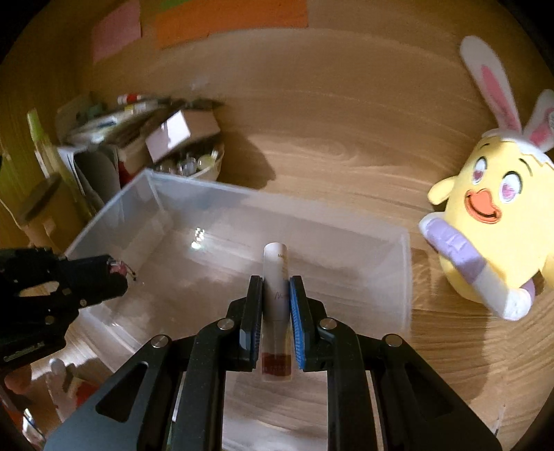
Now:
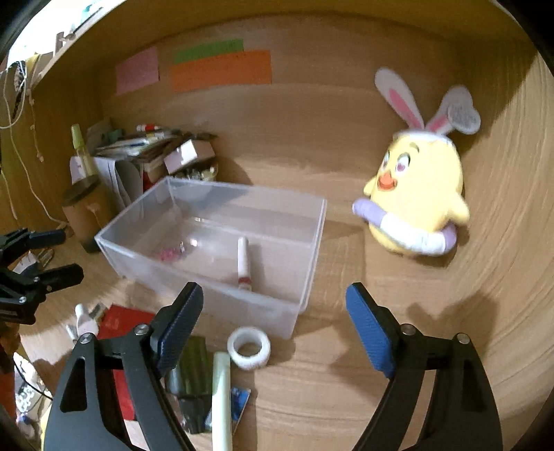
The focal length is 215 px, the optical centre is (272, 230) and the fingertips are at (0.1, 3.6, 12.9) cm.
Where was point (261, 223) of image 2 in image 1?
[291, 246]
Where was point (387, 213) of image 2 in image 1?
[487, 262]
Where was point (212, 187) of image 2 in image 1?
[213, 189]
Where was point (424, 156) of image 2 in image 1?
[537, 184]
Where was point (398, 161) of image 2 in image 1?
[503, 181]
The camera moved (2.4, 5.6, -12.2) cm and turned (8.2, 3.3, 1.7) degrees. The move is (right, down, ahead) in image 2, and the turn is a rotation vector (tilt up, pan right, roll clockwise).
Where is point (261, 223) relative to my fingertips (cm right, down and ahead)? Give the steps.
Match in image 1: (291, 246)
Lens distortion: small
Corrected for the turn = (291, 246) rotated by (-8.2, -3.3, -1.7) degrees = (280, 277)
Disparity in y = 277 - 223 = 54 px
Pixels from centre = 277 - 230 = 47 px
Depth = (focal length · move down - pixels from centre · move ahead) / disparity = (215 · 5.6 - 47 · (-12.2)) / 54 = (1204 - (-573.4)) / 54 = 1777.4 / 54 = 32.9 cm
Right of the camera = (x - centre x) · depth / focal length = (261 - 272) · 32.9 / 215 = -1.7 cm
Down from the camera = (y - centre y) · depth / focal length = (223 - 230) · 32.9 / 215 = -1.1 cm
Offset = (right, down, depth) - fingertips = (-1.7, -1.1, 32.9) - (0.1, 3.6, 12.9) = (-1.8, -4.7, 20.0) cm
Would closing now pinch that exact spot? no
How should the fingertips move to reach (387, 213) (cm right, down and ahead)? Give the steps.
Match in image 1: (487, 262)
Lens distortion: too large to triangulate
Depth ≈ 23.0 cm
Right of the camera ≈ 13.8 cm
Down from the camera ≈ -2.1 cm
Offset = (right, down, depth) - fingertips = (13.8, -2.1, 23.0) - (0.1, 3.6, 12.9) = (13.7, -5.7, 10.1) cm
Would closing now pinch that exact spot? no
